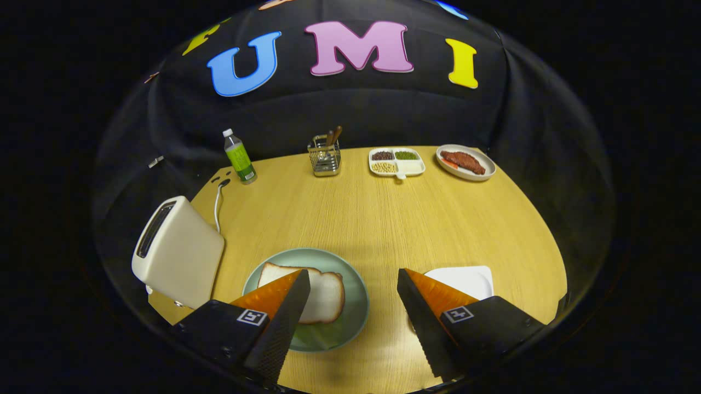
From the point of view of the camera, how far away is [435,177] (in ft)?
1.471

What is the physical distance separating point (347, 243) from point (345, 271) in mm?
74

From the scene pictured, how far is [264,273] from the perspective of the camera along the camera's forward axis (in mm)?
244

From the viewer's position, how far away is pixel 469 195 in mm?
378

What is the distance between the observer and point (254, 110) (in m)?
0.514

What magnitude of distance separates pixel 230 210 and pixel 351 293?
424mm

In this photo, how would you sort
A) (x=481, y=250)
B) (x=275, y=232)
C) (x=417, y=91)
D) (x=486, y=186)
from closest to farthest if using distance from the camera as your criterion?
(x=481, y=250), (x=275, y=232), (x=486, y=186), (x=417, y=91)

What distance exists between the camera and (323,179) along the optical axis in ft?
1.639

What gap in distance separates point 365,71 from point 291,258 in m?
0.648

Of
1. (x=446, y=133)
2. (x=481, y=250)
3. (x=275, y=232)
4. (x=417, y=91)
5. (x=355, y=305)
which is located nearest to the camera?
(x=355, y=305)

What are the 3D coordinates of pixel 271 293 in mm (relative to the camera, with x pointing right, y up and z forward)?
(-58, -70, 99)

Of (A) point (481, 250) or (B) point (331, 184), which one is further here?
(B) point (331, 184)

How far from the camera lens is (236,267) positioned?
0.282m

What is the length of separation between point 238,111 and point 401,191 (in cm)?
69.7

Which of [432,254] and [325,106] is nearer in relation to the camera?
[432,254]

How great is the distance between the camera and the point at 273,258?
0.871 ft

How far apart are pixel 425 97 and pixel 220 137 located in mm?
866

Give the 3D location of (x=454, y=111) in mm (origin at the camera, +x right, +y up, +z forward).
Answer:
(390, 421, 544)

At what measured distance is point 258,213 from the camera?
40.9cm

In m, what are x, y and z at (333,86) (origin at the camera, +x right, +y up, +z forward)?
(-0.078, 0.459, 0.479)

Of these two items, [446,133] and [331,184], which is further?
[446,133]

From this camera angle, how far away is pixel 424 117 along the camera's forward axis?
0.573 meters

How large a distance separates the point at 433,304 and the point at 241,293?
0.321m
